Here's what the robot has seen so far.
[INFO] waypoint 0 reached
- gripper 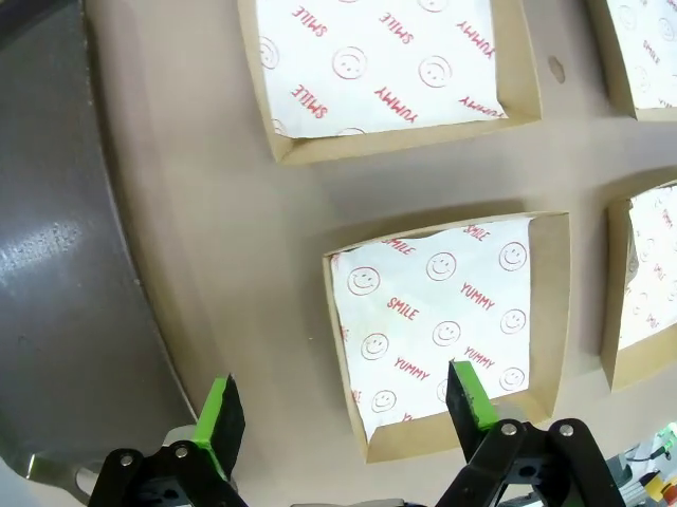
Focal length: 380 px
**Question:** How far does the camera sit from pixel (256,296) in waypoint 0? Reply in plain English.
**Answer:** Pixel (256,296) in waypoint 0 has a depth from the camera of 21.7 cm.

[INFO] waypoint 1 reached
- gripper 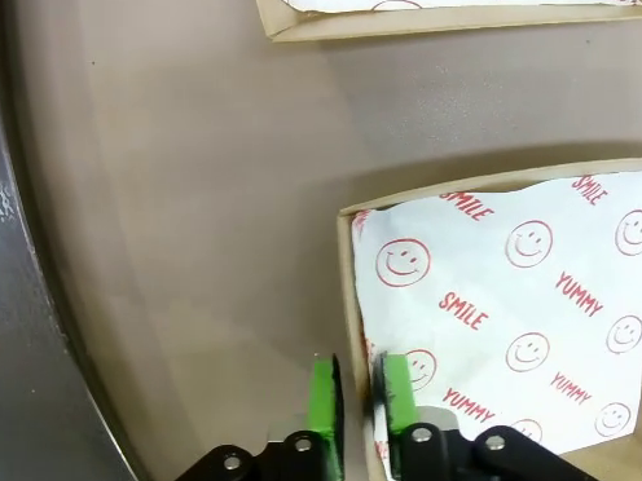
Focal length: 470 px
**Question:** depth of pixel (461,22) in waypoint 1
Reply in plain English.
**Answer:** The camera depth at pixel (461,22) in waypoint 1 is 11.8 cm.

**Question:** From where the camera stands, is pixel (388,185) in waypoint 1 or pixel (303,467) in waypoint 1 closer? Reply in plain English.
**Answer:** Between pixel (388,185) in waypoint 1 and pixel (303,467) in waypoint 1, the lens is nearest to pixel (303,467) in waypoint 1.

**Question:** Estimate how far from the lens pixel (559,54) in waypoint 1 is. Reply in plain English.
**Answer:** The depth of pixel (559,54) in waypoint 1 is 13.3 cm.

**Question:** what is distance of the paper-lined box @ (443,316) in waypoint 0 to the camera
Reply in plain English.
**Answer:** Measured from the camera, the paper-lined box @ (443,316) in waypoint 0 is 22.3 cm away.

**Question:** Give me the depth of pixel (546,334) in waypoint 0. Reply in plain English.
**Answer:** The camera is separated from pixel (546,334) in waypoint 0 by 21.4 cm.

